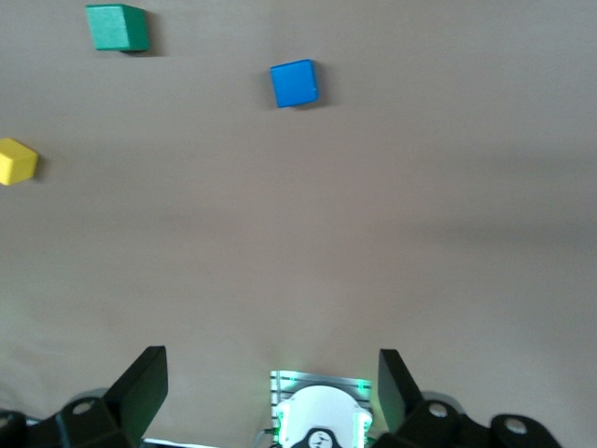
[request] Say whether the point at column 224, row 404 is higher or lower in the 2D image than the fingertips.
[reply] In the 2D image, the point at column 224, row 404 appears lower than the fingertips.
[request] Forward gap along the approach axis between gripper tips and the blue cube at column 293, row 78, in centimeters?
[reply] About 30.5 centimeters along the axis.
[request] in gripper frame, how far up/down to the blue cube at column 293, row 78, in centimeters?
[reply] The gripper should go 20.6 centimeters up.
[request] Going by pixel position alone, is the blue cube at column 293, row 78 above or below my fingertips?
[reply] In the image, the blue cube at column 293, row 78 is above the fingertips.
